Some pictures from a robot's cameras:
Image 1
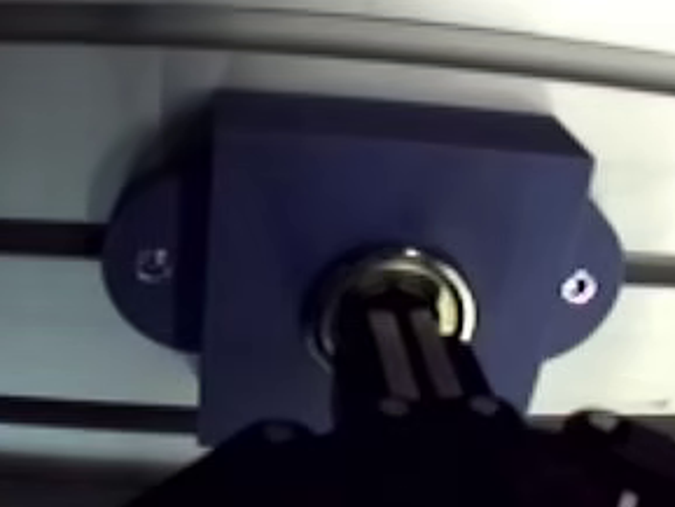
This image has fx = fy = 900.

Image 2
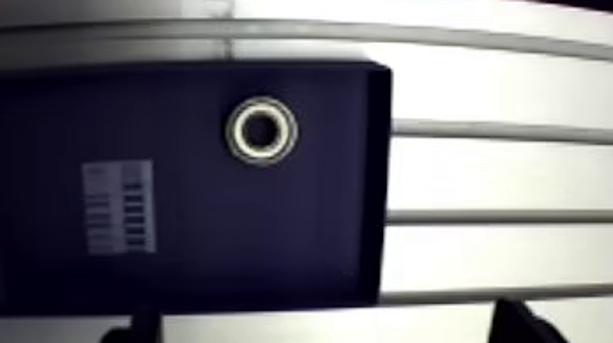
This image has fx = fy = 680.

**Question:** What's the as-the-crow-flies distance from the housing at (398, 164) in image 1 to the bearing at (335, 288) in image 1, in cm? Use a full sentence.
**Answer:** The distance from the housing at (398, 164) in image 1 to the bearing at (335, 288) in image 1 is 2.7 centimeters.

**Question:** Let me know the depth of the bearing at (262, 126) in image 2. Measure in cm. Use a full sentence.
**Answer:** As far as I can tell, the bearing at (262, 126) in image 2 is 34.0 centimeters from the camera.

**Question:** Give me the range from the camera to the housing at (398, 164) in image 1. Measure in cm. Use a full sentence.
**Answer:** The z-distance from the camera to the housing at (398, 164) in image 1 is 16.9 centimeters.

